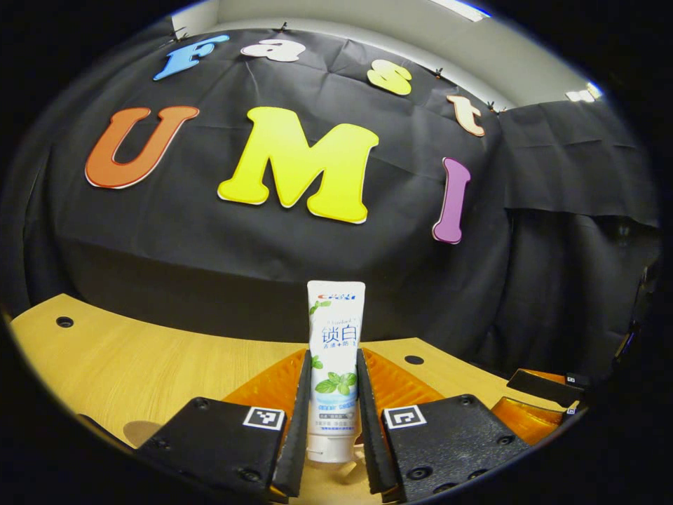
Where along the depth axis is the point at <157, 163>, counting from the camera? Answer in centimetres.
=> roughly 34.6 cm
Where along the depth axis is the point at <421, 326>, counting from the camera? Answer in centimetres.
=> roughly 62.9 cm
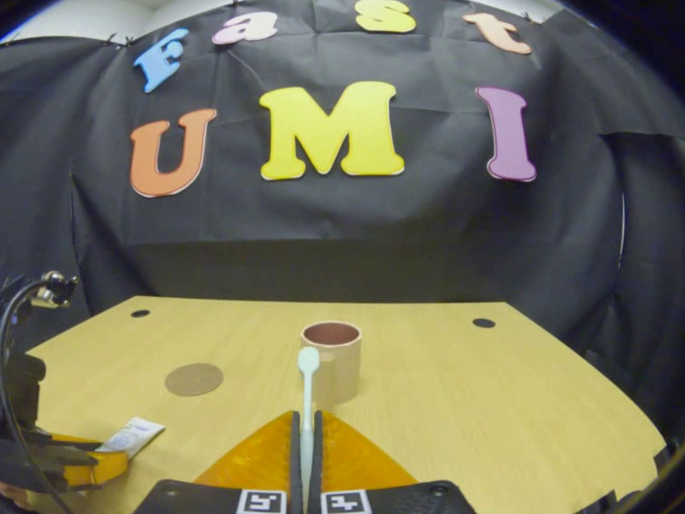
Where along the depth axis is the point at <284, 363>, counting from the camera? Answer in centimetres.
=> roughly 41.3 cm
Where along the depth axis is the point at <345, 468>, counting from the camera? Answer in centimetres.
=> roughly 7.7 cm
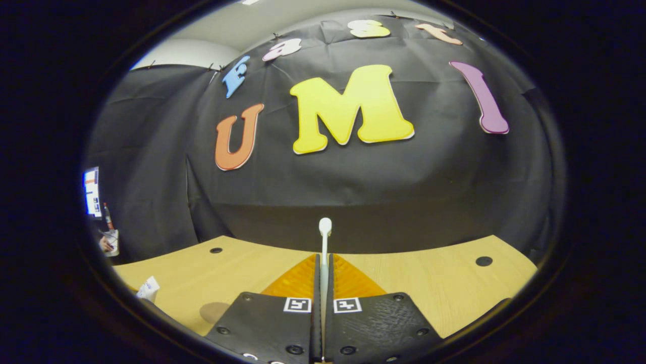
Where along the depth axis is the point at <326, 126>, counting from the camera? Answer in centimetres.
=> roughly 44.3 cm
Where along the depth axis is the point at <269, 90>, counting from the camera? Answer in centimetres.
=> roughly 55.0 cm
